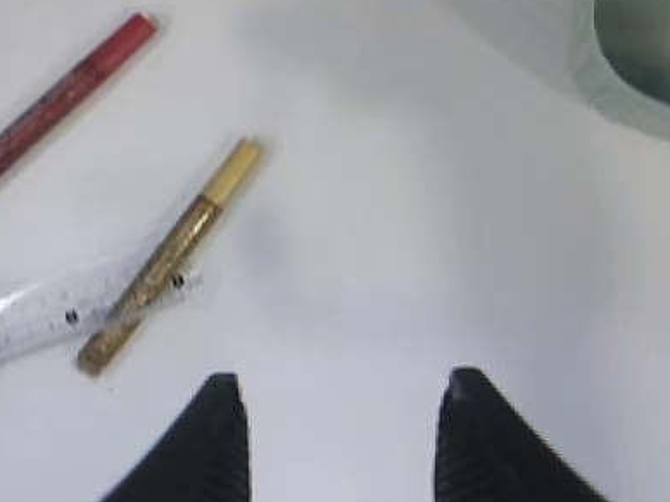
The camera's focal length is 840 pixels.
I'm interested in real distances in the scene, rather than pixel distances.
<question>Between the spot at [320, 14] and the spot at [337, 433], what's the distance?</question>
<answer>19.3 cm.</answer>
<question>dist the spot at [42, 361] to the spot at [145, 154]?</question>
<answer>10.7 cm.</answer>
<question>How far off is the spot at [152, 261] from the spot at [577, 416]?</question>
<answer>20.1 cm.</answer>
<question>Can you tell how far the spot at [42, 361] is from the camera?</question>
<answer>39.6 cm.</answer>
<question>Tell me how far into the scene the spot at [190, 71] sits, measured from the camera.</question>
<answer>39.5 cm.</answer>
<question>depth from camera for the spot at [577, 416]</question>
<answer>37.7 cm.</answer>
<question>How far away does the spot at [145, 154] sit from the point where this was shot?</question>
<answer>39.6 cm.</answer>
